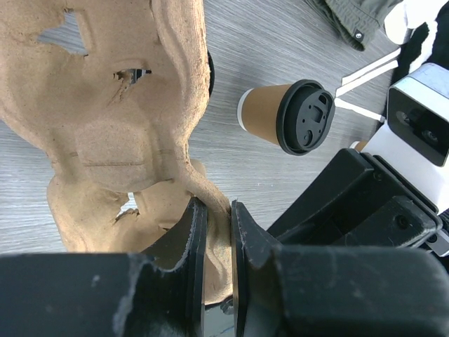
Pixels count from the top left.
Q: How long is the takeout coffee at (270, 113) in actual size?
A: 11.2 cm
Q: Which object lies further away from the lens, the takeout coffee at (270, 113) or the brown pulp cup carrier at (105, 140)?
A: the takeout coffee
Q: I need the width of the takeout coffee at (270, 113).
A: 7.7 cm
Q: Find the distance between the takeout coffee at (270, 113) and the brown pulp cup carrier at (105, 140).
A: 22.5 cm
